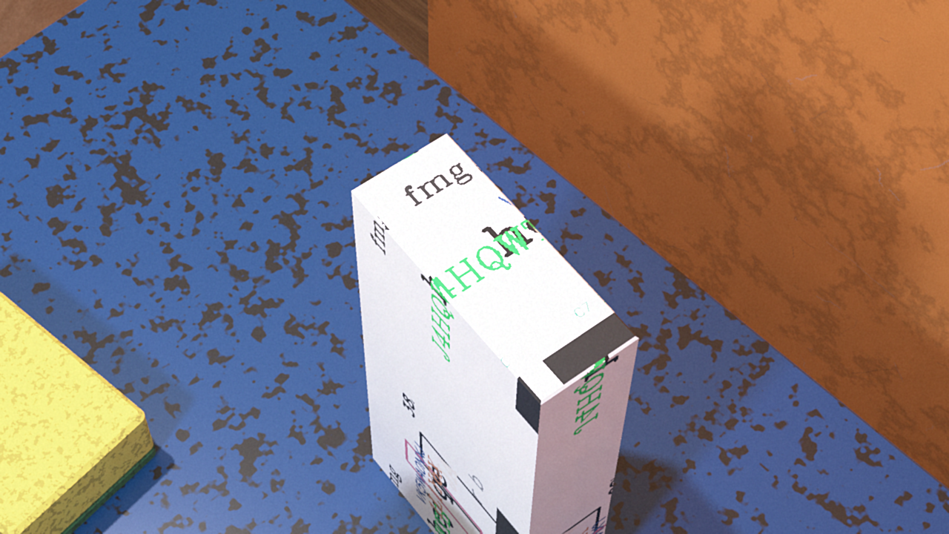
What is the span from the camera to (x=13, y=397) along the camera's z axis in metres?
0.678

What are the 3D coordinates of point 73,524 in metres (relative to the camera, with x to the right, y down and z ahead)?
(-0.154, 0.099, 0.680)

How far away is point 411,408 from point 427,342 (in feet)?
0.198

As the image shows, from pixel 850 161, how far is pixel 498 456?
362mm

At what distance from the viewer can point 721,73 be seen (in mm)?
899

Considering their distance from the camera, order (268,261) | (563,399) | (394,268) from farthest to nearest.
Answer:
(268,261)
(394,268)
(563,399)

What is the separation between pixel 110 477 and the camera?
68.1 cm

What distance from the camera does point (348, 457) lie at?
2.304 feet

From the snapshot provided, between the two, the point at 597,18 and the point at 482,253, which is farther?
the point at 597,18

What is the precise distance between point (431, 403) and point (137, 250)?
0.691 feet

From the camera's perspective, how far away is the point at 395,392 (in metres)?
0.626

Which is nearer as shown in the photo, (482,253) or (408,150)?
(482,253)

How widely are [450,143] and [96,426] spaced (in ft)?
0.666

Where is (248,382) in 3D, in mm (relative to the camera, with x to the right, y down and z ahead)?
(-92, 47, 720)

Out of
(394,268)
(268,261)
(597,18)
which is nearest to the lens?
(394,268)

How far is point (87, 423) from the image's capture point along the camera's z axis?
2.204 feet

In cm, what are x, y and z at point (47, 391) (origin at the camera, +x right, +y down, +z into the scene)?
(-16.4, 4.8, 67.9)

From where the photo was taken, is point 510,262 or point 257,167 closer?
point 510,262

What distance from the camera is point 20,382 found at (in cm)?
68.1

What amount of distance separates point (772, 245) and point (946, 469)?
157 millimetres

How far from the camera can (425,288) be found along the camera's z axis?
21.17 inches

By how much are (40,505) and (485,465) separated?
0.591ft

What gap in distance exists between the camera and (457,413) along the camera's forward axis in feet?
1.896
